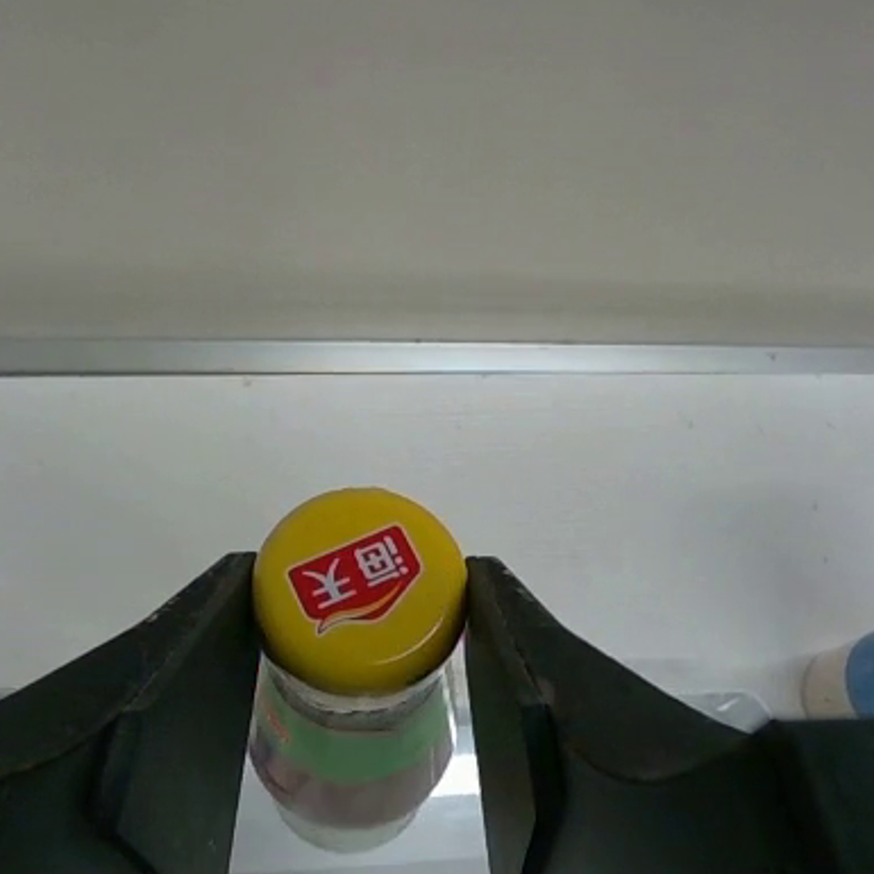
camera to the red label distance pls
Roughly 5.1 inches from the viewpoint.
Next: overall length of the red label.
It comes to about 0.7 inches.
